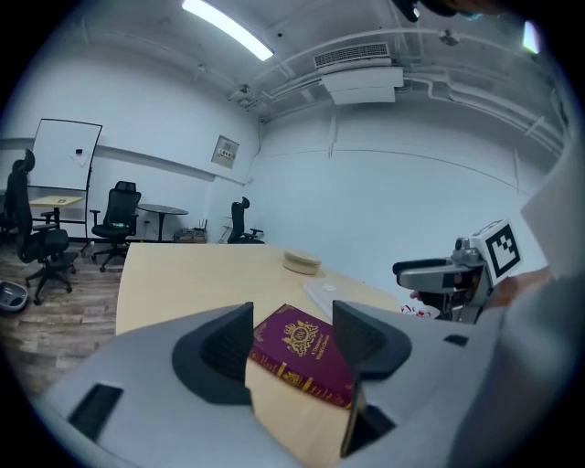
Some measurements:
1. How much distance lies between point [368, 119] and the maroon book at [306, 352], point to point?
~2.47 m
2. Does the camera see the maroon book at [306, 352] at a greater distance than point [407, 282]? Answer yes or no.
yes
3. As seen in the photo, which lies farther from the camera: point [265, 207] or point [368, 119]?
point [265, 207]
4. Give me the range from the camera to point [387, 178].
~1.36 m
